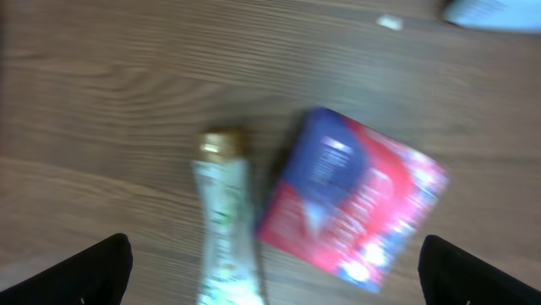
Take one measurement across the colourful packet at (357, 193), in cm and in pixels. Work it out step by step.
Actual size ≈ 12.6 cm
Opposite edges: (322, 269), (384, 135)
Size in pixels = √((384 - 322)² + (269 - 135)²) = 148 px
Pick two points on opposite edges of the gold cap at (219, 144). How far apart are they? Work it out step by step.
Actual size ≈ 4.2 cm
Opposite edges: (197, 144), (244, 144)
Size in pixels = 244 - 197 = 47 px
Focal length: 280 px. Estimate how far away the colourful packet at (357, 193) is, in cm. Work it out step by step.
Distance = focal length × actual size / size in pixels = 280 × 12.6 / 148 = 23.8 cm
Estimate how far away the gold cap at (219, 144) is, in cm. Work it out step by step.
Distance = focal length × actual size / size in pixels = 280 × 4.2 / 47 = 25.0 cm
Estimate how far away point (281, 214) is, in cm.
23.7
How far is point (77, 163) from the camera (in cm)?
31.0
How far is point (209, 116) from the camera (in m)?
0.289
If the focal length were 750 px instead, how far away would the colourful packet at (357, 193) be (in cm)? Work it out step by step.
Distance = focal length × actual size / size in pixels = 750 × 12.6 / 148 = 63.9 cm
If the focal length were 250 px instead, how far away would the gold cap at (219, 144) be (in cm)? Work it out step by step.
Distance = focal length × actual size / size in pixels = 250 × 4.2 / 47 = 22.3 cm
